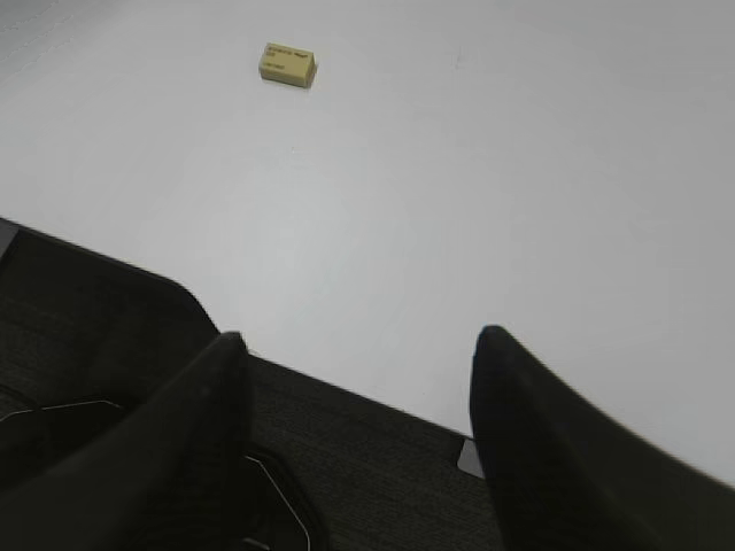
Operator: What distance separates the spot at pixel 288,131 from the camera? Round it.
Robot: 36 cm.
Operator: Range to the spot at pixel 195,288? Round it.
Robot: 32 cm.
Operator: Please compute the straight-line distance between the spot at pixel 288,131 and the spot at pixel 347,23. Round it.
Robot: 9 cm.
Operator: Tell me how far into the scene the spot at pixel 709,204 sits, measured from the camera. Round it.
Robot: 34 cm.
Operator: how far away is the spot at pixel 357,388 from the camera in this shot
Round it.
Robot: 30 cm.
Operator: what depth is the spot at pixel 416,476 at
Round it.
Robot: 92 cm.
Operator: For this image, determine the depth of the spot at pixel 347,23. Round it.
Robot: 39 cm.
